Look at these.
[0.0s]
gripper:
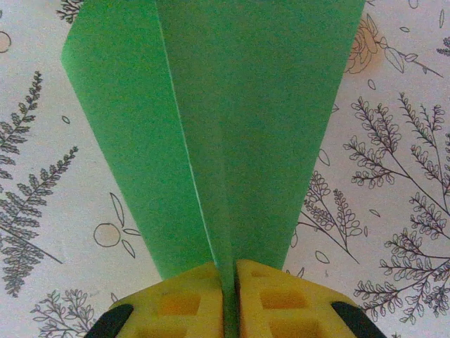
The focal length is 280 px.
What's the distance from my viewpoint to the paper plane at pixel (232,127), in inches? Looks like 3.8 inches.
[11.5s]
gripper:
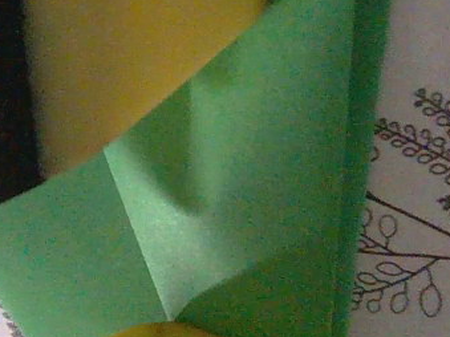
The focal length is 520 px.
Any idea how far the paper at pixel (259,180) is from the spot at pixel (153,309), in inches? Around 1.4 inches, point to point.
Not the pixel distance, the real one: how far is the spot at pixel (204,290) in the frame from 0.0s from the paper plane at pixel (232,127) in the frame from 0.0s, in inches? It's about 2.1 inches.
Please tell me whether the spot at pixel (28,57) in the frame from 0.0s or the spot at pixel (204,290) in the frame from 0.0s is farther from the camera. It would be the spot at pixel (28,57) in the frame from 0.0s.
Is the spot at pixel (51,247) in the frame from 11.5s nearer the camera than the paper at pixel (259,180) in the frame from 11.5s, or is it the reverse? the paper at pixel (259,180) in the frame from 11.5s
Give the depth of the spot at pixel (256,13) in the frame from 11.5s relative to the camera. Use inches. 2.5 inches from the camera.
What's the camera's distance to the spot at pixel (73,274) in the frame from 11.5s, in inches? Approximately 4.0 inches.
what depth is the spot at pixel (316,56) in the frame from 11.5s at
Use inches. Estimated at 2.6 inches.
